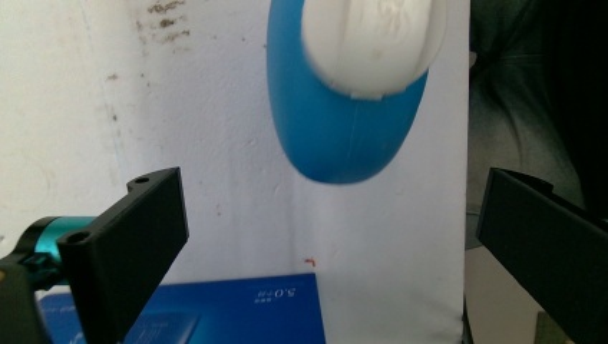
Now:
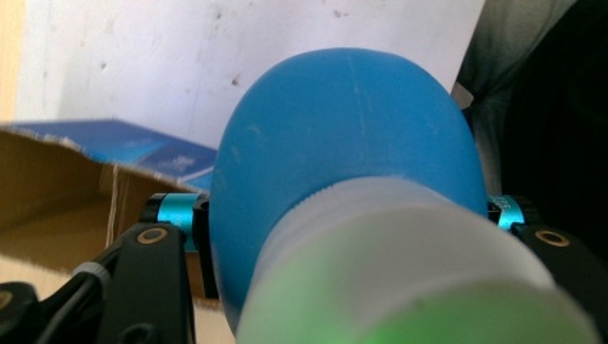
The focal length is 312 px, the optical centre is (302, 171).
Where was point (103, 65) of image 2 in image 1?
[1, 238]
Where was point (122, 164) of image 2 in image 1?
out of view
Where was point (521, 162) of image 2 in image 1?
[592, 128]
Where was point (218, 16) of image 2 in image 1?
[114, 118]
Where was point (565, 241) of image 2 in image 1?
on the gripper
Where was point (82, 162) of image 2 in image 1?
out of view
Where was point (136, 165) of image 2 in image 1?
out of view
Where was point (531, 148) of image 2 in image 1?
[601, 105]
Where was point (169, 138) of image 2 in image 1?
hidden
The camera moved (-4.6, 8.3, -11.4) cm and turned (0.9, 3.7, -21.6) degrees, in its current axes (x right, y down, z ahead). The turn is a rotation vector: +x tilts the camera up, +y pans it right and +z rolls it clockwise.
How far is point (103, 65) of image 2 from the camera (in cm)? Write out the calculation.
Match in image 1: (1, 238)
Lens distortion: small
Corrected for the turn = (1, 238) rotated by (-0.9, -3.7, 21.6) degrees = (-45, 120)
Shift in x = -45 - 103 = -148 px
Pixels from centre = -45 - 302 = -347 px
Depth = (focal length × move right - pixels from centre × move ahead) / shift = (312 × (-4.6) - (-347) × (-11.4)) / (-148) = (-1435.2 - 3955.8) / (-148) = -5391 / (-148) = 36.4 cm
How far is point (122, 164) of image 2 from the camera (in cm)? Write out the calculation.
Match in image 1: out of view, so can't triangulate
Estimated depth ≈ 22.2 cm
